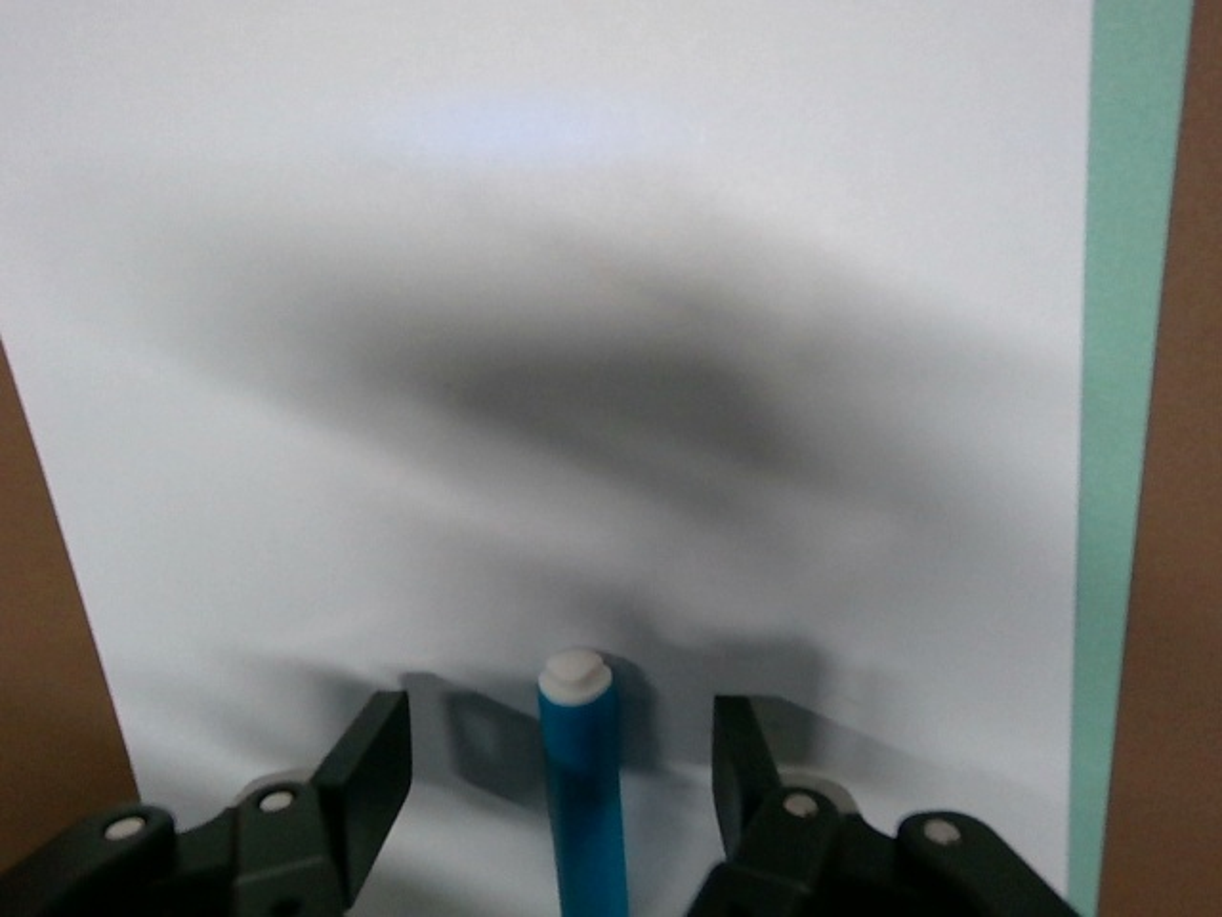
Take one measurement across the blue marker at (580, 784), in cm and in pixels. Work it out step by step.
Actual size ≈ 1.5 cm
Edge pixels: (549, 787), (619, 781)
Size in the image = √((619 − 549)² + (787 − 781)²) = 70 px
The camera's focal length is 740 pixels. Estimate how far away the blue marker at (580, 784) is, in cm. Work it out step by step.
Distance from the camera = focal length × actual size / size in the image = 740 × 1.5 / 70 = 15.9 cm
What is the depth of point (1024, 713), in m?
0.156
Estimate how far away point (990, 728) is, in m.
0.158
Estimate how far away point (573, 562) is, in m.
0.154
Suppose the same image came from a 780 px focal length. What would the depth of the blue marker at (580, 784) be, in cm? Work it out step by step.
Distance from the camera = focal length × actual size / size in the image = 780 × 1.5 / 70 = 16.7 cm
